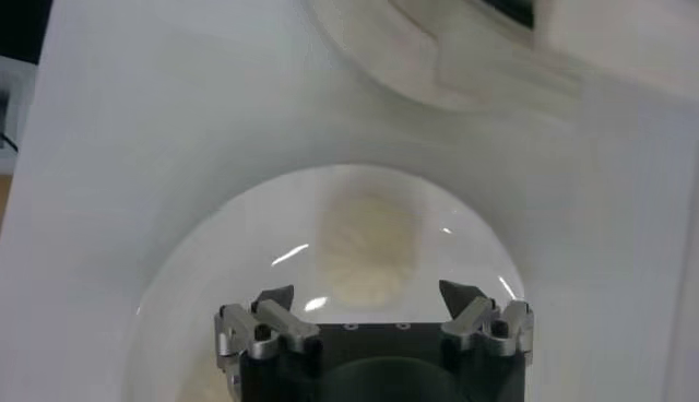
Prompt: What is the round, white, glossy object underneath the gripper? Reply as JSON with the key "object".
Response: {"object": "plate"}

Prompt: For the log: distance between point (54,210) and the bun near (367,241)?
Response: 221mm

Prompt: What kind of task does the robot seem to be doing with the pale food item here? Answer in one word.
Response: Grasping

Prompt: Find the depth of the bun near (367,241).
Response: 281mm

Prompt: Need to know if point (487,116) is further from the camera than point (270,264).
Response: Yes

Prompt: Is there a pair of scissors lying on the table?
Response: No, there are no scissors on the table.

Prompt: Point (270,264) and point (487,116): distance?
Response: 224mm

